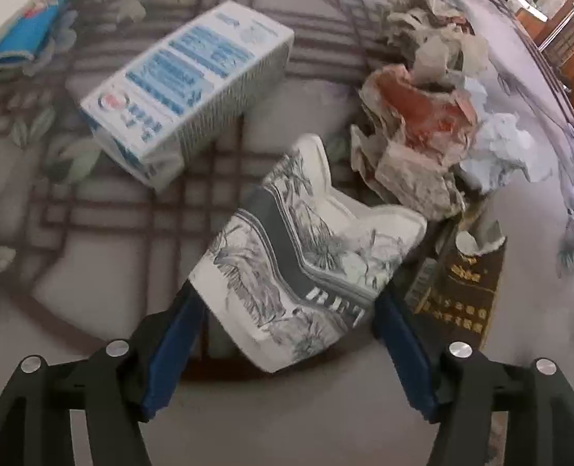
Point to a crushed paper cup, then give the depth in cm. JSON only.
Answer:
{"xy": [305, 257], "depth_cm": 10.2}

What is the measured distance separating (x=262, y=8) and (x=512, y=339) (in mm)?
304

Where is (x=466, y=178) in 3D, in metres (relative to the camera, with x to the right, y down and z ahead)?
(0.103, -0.030, 0.161)

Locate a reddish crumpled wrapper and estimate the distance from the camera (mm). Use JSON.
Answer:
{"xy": [424, 122], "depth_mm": 135}

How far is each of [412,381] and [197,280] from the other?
0.235ft

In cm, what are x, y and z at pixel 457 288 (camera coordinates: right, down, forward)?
(8.5, 2.9, 14.3)

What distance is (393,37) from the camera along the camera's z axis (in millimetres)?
176

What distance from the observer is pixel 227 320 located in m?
0.097

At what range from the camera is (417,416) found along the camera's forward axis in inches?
5.46

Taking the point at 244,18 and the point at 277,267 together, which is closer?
the point at 277,267

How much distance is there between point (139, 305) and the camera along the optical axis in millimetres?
133

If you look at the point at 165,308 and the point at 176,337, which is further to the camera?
the point at 165,308

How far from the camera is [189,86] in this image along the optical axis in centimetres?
12.8

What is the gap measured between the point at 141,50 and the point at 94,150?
8.4 centimetres

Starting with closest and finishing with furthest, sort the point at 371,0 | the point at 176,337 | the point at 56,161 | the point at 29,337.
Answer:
1. the point at 176,337
2. the point at 29,337
3. the point at 56,161
4. the point at 371,0

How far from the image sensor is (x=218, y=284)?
0.320ft

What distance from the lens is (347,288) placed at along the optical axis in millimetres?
102

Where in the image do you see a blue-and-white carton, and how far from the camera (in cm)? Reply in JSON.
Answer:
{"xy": [191, 91], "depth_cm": 12.8}

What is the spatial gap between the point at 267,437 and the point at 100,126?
0.517 feet

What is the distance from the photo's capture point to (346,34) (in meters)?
0.213
